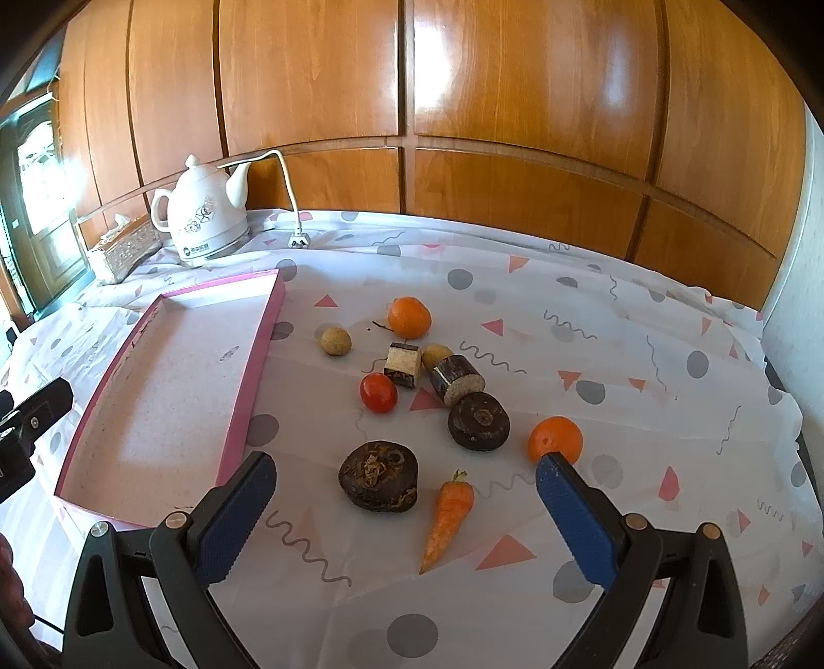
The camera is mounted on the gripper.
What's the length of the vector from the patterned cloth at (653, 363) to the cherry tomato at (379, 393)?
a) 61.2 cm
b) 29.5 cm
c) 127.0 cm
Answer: b) 29.5 cm
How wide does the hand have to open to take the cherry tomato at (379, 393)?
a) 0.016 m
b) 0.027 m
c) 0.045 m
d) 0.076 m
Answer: b) 0.027 m
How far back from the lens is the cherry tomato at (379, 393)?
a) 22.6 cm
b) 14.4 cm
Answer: a) 22.6 cm
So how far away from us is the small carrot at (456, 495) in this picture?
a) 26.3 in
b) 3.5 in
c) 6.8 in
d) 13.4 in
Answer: c) 6.8 in
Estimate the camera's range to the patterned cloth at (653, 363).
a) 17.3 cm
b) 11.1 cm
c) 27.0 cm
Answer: c) 27.0 cm
